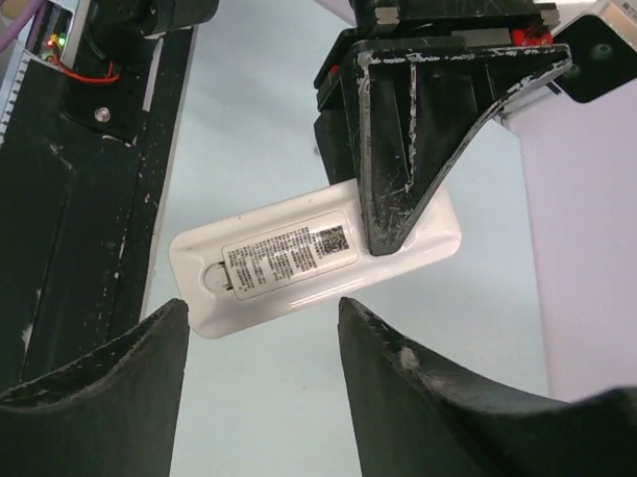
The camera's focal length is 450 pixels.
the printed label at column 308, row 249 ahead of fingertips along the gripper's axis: 4 centimetres.
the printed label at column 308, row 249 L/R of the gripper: Right.
